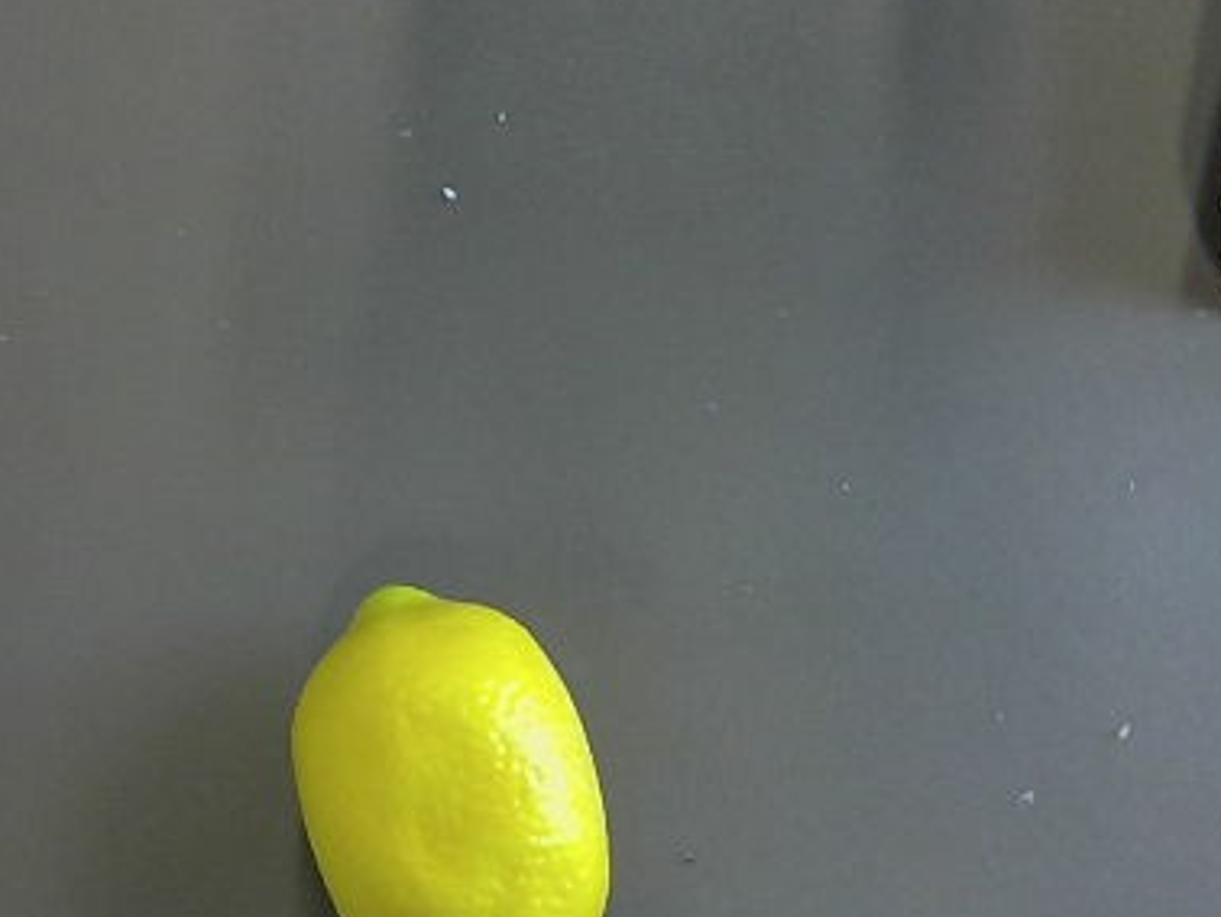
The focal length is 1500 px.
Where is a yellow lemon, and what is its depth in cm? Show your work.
Position in the image: (438, 740)
Edges: (313, 843), (592, 773)
Apparent size = sqrt((592 - 313)**2 + (843 - 773)**2) = 288 px
True size ~ 5.8 cm
Depth = focal length * true size / apparent size = 1500 * 5.8 / 288 = 30.2 cm
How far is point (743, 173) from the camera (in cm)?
37.2
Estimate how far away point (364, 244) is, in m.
0.37
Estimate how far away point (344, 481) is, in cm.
36.5
